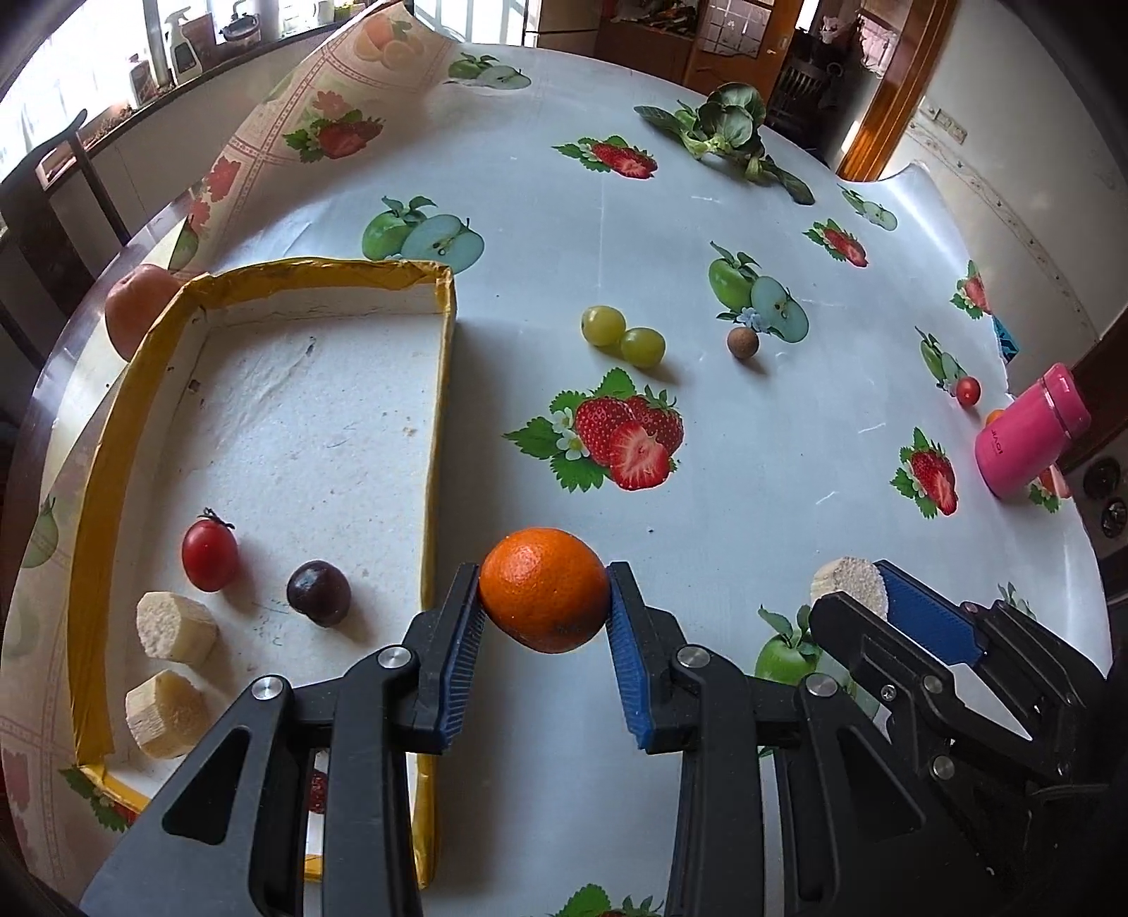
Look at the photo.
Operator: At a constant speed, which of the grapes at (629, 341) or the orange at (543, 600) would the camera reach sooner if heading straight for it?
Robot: the orange
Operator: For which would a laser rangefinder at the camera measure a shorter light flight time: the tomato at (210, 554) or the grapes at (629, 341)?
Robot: the tomato
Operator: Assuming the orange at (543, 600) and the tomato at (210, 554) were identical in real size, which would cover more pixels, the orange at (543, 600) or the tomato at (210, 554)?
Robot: the orange
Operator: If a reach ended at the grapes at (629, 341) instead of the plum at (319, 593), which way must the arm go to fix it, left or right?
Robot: left
